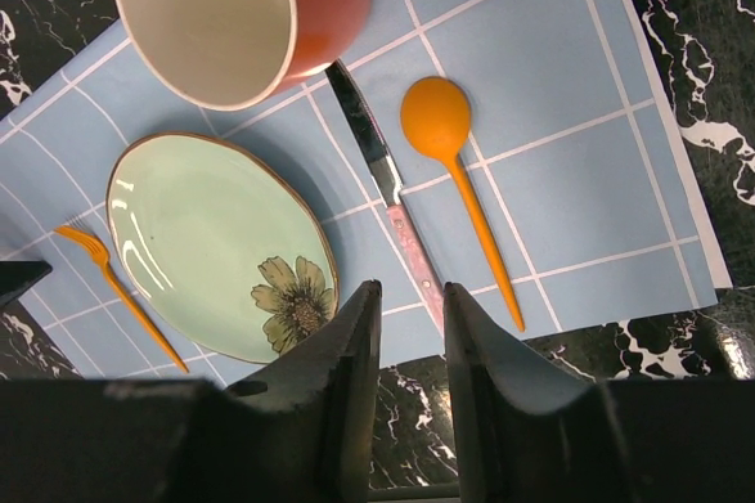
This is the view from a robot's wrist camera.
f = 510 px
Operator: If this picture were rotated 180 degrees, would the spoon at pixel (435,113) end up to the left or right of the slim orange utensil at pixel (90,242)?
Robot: left
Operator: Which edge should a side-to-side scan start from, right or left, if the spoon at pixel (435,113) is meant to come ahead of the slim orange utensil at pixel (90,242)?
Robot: right
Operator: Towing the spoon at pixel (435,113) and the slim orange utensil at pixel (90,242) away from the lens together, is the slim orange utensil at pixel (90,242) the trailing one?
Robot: no
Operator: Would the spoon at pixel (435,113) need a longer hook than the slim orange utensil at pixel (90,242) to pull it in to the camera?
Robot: no
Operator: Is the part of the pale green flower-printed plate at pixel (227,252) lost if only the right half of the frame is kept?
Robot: yes
